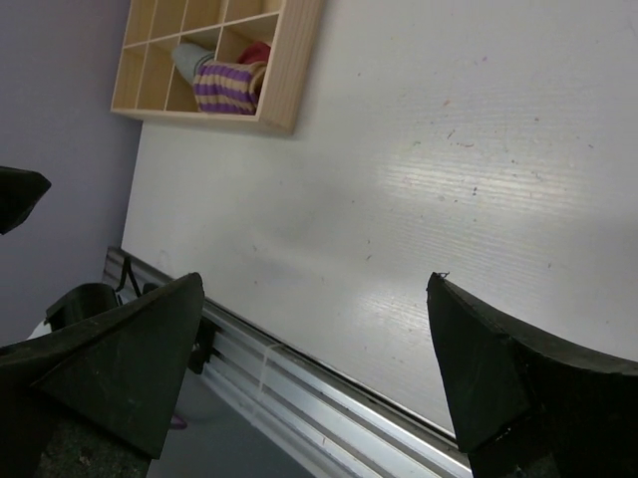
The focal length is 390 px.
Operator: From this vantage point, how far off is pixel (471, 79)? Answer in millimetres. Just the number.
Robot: 303
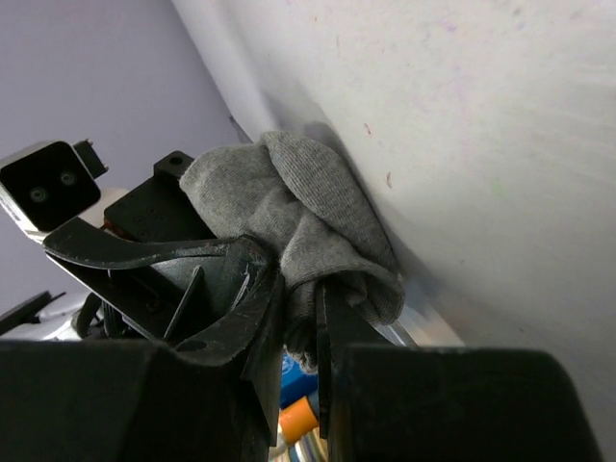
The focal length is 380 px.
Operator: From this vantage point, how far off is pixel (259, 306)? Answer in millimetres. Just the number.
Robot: 101
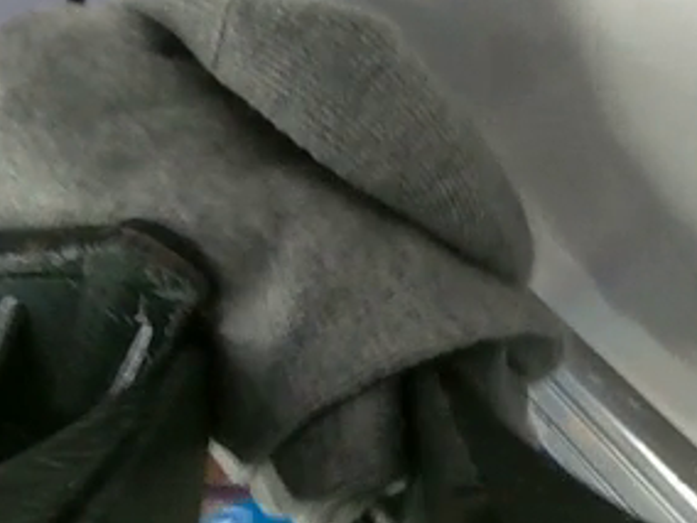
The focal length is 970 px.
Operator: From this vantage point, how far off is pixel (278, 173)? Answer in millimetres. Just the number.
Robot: 135
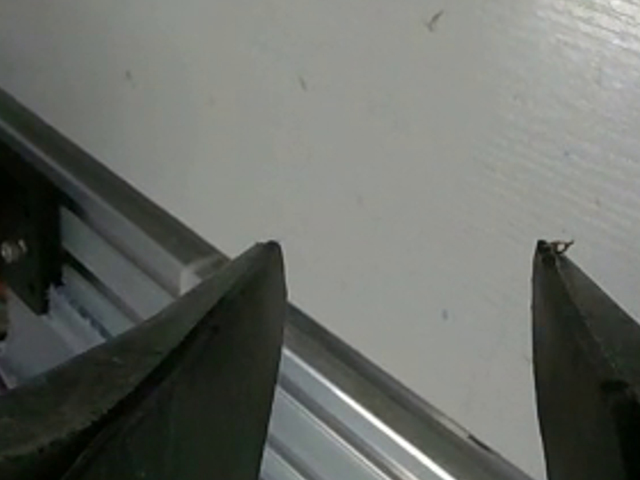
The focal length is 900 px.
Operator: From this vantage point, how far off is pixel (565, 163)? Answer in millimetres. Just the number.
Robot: 197
